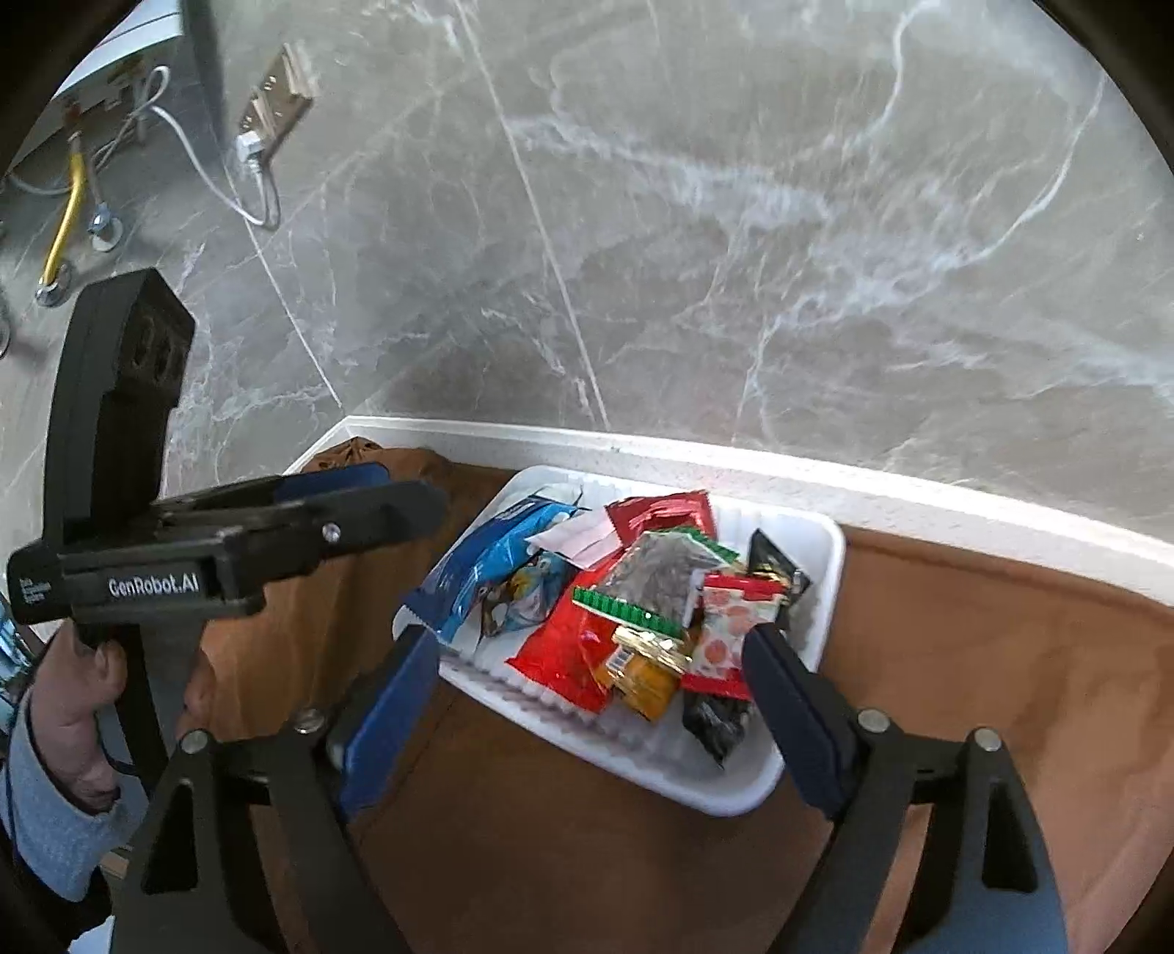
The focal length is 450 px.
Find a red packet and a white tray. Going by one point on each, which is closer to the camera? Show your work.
Red packet: at (633, 514), depth ≈ 30.6 cm
White tray: at (658, 756), depth ≈ 21.9 cm
Compare the depths: 21.9 < 30.6
Closer to the camera: white tray
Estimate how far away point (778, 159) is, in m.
0.16
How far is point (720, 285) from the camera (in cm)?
22.9
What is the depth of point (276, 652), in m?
0.35
